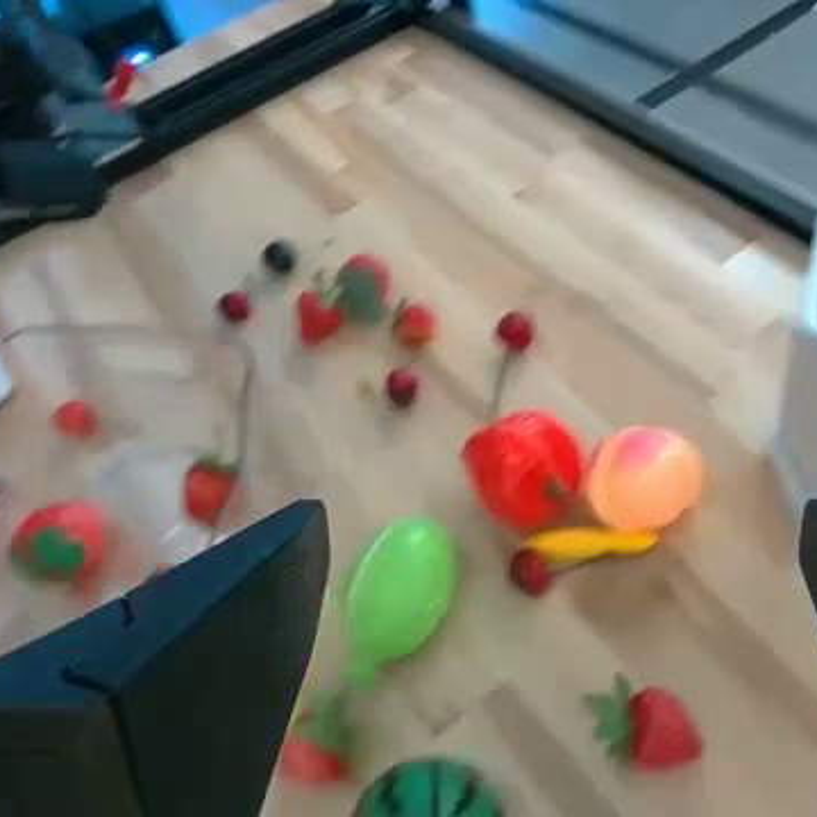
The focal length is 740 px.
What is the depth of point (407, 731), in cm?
34.4
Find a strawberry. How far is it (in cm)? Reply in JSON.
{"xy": [643, 718], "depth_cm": 30.9}
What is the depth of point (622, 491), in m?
0.361
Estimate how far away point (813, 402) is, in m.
0.300
